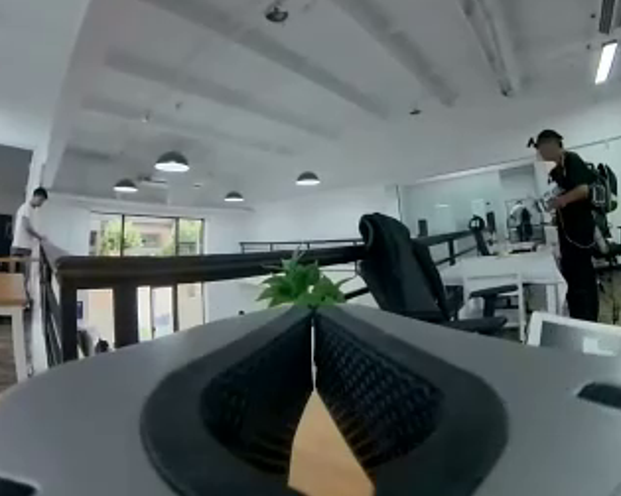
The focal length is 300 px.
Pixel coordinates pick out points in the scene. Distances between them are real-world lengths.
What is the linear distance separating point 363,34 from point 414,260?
3340mm

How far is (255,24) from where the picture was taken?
2.932m

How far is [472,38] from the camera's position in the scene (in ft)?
10.240

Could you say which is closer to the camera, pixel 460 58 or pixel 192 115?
pixel 460 58

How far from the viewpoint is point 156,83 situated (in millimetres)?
3836

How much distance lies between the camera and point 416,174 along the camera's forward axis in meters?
5.755

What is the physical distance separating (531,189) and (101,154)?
9.630 m

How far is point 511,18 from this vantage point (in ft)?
8.145

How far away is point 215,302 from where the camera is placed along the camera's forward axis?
6.412 meters

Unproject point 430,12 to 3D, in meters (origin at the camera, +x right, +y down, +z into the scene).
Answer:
(1.477, -2.720, 2.668)

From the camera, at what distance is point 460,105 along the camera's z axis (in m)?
5.029

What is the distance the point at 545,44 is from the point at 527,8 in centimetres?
103.9

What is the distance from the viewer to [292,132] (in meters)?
6.264

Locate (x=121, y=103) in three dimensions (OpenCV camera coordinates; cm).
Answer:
(-342.2, -239.1, 435.2)

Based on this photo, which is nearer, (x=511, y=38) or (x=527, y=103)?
(x=511, y=38)

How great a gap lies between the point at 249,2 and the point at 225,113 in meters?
2.684

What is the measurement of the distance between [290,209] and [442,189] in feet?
11.694

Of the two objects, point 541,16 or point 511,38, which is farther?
point 511,38

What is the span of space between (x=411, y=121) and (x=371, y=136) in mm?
959

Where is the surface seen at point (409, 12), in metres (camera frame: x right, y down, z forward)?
(1.200, -2.711, 2.692)

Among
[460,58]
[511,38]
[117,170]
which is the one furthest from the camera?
[117,170]

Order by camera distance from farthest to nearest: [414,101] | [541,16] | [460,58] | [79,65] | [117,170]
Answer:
[117,170] > [414,101] > [460,58] > [541,16] > [79,65]

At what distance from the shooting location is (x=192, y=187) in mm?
7122
